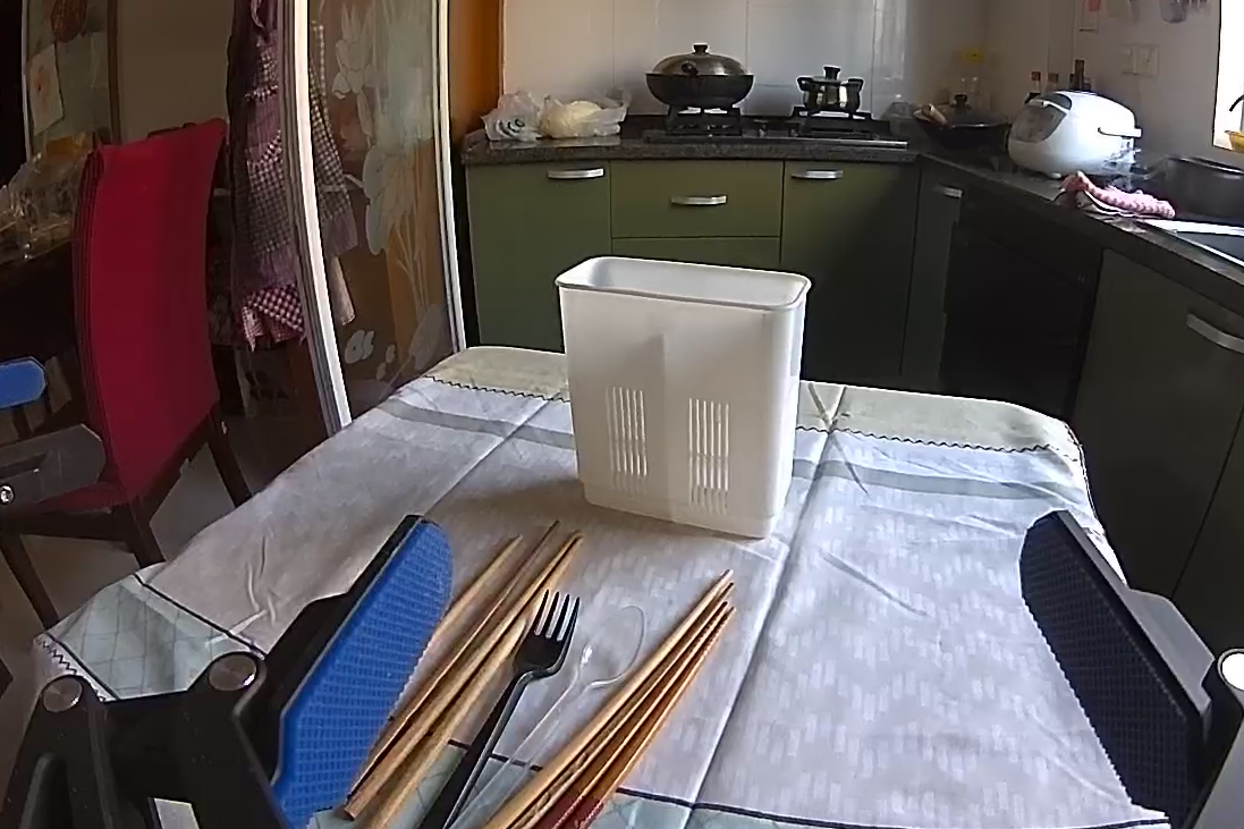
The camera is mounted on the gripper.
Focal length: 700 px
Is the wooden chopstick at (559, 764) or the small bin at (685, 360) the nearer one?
the wooden chopstick
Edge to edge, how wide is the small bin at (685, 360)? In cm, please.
approx. 13.8 cm
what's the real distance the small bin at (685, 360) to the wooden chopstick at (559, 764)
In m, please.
approx. 0.222 m
